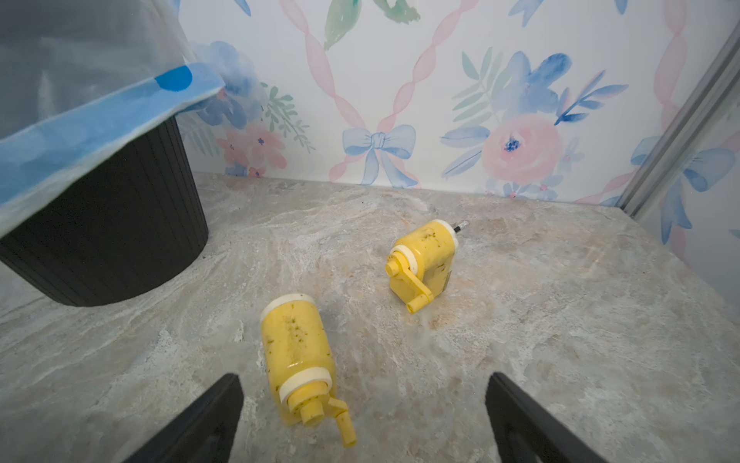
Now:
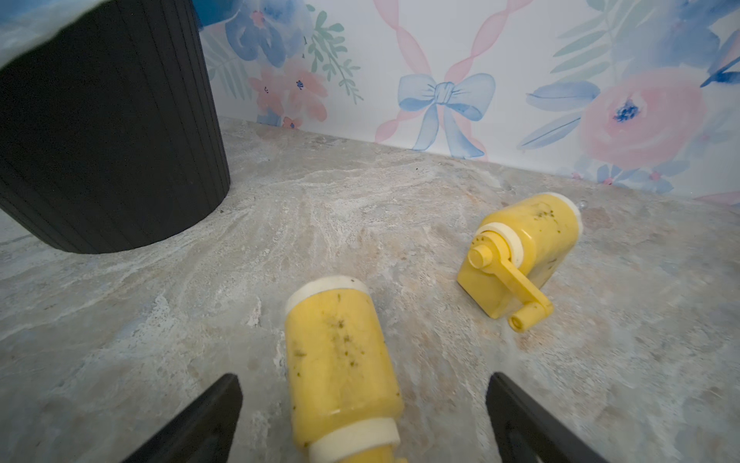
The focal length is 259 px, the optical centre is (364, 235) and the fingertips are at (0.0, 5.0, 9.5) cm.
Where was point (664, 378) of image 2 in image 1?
[524, 333]
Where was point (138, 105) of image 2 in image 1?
[141, 192]
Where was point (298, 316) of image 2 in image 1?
[268, 321]
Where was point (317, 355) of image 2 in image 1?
[279, 339]
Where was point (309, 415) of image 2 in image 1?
[277, 371]
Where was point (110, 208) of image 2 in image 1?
[118, 268]
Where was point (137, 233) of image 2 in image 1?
[137, 284]
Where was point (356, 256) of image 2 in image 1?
[314, 279]
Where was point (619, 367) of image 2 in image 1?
[496, 331]
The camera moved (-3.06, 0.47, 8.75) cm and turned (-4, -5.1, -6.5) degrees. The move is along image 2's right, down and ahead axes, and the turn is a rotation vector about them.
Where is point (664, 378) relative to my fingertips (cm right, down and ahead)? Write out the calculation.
Match in image 1: (524, 333)
Lens distortion: small
With the camera's turn undone = (524, 333) rotated by (4, 5.1, 6.5) degrees = (541, 337)
Disparity in x = 541 − 664 = -123 px
Pixels from centre = 541 − 364 = 177 px
Depth = (focal length × move right − pixels from centre × move ahead) / disparity = (259 × (-3.06) − 177 × 8.75) / (-123) = (-792.54 − 1548.75) / (-123) = -2341.29 / (-123) = 19.0 cm
Right of the camera ≈ 22.1 cm
Down from the camera ≈ 9.8 cm
Offset = (right, down, depth) − fingertips = (22.1, 9.8, 19.0) − (0.0, 5.0, 9.5) = (22.1, 4.8, 9.5) cm
Between the fingers? no
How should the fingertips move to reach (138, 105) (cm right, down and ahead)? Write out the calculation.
Match in image 1: (141, 192)
Lens distortion: small, but non-square pixels can throw off triangulation
Estimated depth ≈ 19.1 cm
Right of the camera ≈ -16.7 cm
Down from the camera ≈ -9.0 cm
Offset = (right, down, depth) − fingertips = (-16.7, -9.0, 19.1) − (0.0, 5.0, 9.5) = (-16.7, -14.0, 9.6) cm
Between the fingers? no
